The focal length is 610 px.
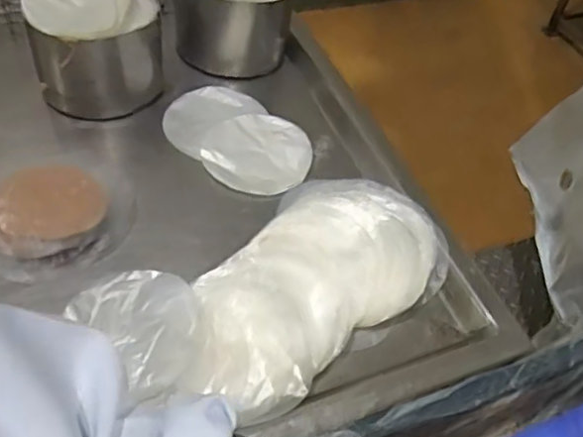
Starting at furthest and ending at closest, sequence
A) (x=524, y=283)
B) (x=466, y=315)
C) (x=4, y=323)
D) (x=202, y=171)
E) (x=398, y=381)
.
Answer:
(x=524, y=283), (x=202, y=171), (x=466, y=315), (x=398, y=381), (x=4, y=323)

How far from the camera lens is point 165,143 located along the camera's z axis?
0.672 m

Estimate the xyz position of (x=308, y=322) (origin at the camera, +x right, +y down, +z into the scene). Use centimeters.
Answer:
(1.4, 8.6, 51.7)

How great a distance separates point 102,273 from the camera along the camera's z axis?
0.575m

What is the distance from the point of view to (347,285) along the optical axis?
543 millimetres

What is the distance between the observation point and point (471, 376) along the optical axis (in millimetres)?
514

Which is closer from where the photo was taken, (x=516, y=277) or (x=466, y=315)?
(x=466, y=315)

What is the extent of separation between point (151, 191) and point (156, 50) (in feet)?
0.647

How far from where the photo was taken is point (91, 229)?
55.9cm

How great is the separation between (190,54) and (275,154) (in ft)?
0.698

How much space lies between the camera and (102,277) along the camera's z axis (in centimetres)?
56.9

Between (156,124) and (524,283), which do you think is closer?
(156,124)

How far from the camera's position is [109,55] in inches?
25.78

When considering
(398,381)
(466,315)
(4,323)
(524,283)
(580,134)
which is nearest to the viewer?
(4,323)

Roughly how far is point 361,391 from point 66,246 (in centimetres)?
29.0

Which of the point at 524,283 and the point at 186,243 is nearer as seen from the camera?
the point at 186,243

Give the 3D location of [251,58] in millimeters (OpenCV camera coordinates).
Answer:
(-54, -213, 804)

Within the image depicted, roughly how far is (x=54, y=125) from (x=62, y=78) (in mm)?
63

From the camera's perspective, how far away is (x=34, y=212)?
1.849 feet

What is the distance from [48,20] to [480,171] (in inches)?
60.37

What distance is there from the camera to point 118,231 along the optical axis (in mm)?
576

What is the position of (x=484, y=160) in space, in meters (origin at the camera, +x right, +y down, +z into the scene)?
(0.609, -0.186, 1.915)

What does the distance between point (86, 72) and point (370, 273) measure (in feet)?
1.221
